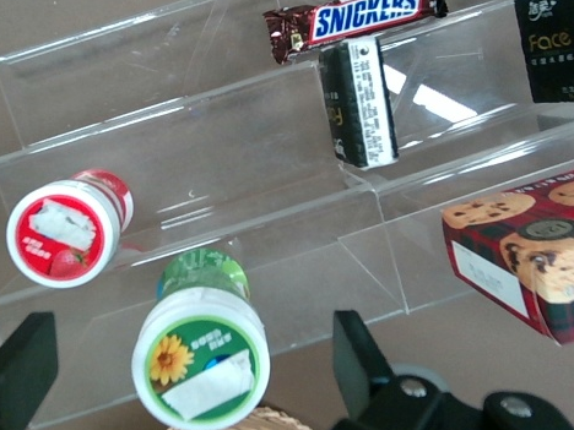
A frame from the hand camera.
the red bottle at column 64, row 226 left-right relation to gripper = left
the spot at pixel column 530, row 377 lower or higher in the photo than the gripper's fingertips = lower
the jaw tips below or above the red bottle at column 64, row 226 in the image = below
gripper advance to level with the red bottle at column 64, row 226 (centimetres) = 9
